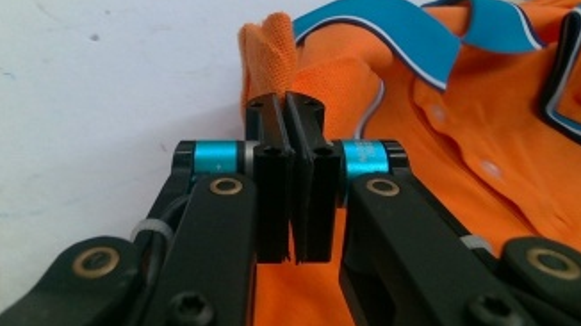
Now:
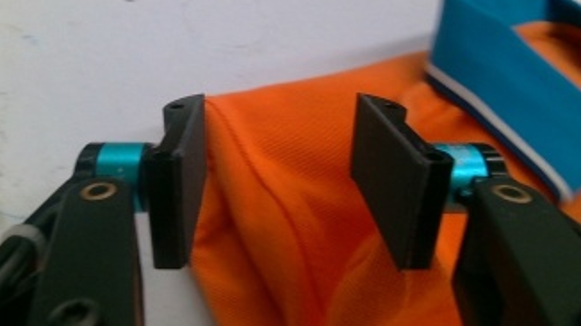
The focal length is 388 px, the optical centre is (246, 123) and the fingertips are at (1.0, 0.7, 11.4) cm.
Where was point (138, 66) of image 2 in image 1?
[101, 93]
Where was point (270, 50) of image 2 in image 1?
[215, 74]
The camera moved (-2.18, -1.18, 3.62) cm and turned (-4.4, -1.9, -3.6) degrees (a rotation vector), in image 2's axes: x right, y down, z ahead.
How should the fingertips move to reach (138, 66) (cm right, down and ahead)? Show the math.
In image 1: (101, 93)
Lens distortion: small
Without the rotation = (101, 93) rotated by (4.4, 1.9, 3.6) degrees = (117, 55)
Shift in x = 117 − 138 = -21 px
Pixels from centre = 117 − 246 = -129 px
Depth = (focal length × move right − pixels from centre × move ahead) / shift = (388 × (-2.18) − (-129) × 3.62) / (-21) = (-845.84 − (-466.98)) / (-21) = -378.86 / (-21) = 18.0 cm
Right of the camera = (x − centre x) × depth / focal length = (138 − 246) × 18.0 / 388 = -5.0 cm
Down from the camera = (y − centre y) × depth / focal length = (66 − 123) × 18.0 / 388 = -2.6 cm
Offset = (right, down, depth) − fingertips = (-5.0, -2.6, 18.0) − (1.0, 0.7, 11.4) = (-6.0, -3.3, 6.6) cm
Between the fingers? no
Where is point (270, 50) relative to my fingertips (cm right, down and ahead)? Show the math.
In image 1: (215, 74)
Lens distortion: small
Without the rotation = (215, 74) rotated by (4.4, 1.9, 3.6) degrees = (232, 42)
Shift in x = 232 − 270 = -38 px
Pixels from centre = 232 − 246 = -14 px
Depth = (focal length × move right − pixels from centre × move ahead) / shift = (388 × (-2.18) − (-14) × 3.62) / (-38) = (-845.84 − (-50.68)) / (-38) = -795.16 / (-38) = 20.9 cm
Right of the camera = (x − centre x) × depth / focal length = (270 − 246) × 20.9 / 388 = 1.3 cm
Down from the camera = (y − centre y) × depth / focal length = (50 − 123) × 20.9 / 388 = -3.9 cm
Offset = (right, down, depth) − fingertips = (1.3, -3.9, 20.9) − (1.0, 0.7, 11.4) = (0.3, -4.6, 9.5) cm
Between the fingers? no
